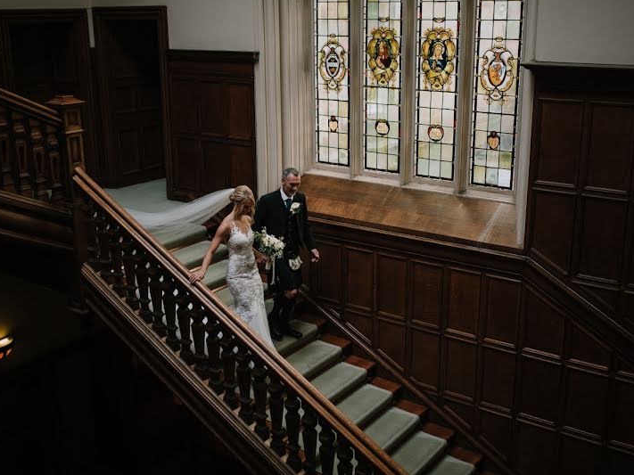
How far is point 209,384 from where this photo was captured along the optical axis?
622cm

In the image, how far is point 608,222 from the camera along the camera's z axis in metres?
6.67

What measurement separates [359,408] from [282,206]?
2230 millimetres

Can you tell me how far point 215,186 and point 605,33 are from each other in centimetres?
474

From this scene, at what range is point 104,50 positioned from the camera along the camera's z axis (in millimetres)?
9526

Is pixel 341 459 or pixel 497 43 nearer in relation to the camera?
pixel 341 459

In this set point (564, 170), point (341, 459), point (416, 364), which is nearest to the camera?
point (341, 459)

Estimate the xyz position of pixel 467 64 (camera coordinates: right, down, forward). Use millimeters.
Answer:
(1553, -1783, 7636)

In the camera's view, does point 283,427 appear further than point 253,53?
No

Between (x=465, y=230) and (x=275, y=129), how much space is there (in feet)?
8.25

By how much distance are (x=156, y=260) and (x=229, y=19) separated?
3561 millimetres

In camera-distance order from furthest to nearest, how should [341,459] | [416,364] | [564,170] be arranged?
[416,364] > [564,170] > [341,459]

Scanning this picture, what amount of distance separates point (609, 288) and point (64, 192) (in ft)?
16.1

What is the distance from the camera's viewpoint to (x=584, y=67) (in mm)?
6393

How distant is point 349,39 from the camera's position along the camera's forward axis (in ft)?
27.3

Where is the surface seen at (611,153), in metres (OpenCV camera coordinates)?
(2.59, -0.74, 6.52)

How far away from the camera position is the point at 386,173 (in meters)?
8.58

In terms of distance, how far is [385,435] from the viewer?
7.49m

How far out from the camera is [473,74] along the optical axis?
767 cm

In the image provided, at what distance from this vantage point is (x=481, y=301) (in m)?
7.51

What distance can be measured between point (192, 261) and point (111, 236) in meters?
1.60

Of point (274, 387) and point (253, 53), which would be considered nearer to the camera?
point (274, 387)

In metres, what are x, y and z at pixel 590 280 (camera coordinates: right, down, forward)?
(2.54, 0.40, 6.88)
